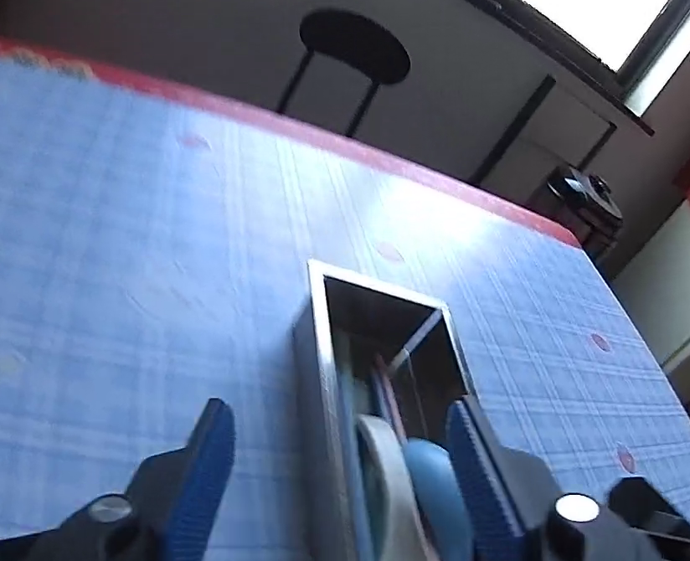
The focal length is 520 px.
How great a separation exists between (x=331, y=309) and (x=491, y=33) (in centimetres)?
119.2

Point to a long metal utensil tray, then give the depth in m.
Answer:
(321, 418), 0.231 m

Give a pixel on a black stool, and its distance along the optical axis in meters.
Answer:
(355, 49), 0.989 meters

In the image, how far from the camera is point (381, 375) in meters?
0.305

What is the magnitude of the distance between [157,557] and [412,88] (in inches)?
52.99

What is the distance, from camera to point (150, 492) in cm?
7.6

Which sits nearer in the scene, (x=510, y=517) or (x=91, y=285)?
(x=510, y=517)

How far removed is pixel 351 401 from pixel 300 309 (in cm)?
7.0

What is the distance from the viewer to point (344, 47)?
98.6 centimetres

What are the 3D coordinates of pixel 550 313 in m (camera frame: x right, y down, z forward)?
(0.203, 0.032, 0.483)

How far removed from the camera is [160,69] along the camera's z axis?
3.507ft

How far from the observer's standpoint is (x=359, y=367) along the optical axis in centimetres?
30.0

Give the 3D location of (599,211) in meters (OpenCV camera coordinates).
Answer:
(0.671, -0.183, 1.234)

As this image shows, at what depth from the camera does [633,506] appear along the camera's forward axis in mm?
135

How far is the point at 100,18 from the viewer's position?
3.084 ft

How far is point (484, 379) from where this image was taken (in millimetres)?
354

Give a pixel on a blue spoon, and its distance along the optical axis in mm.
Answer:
(439, 501), 220 mm

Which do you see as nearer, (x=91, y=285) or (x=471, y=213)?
(x=91, y=285)

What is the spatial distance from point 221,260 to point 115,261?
68 millimetres

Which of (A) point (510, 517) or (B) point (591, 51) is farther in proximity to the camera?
(B) point (591, 51)
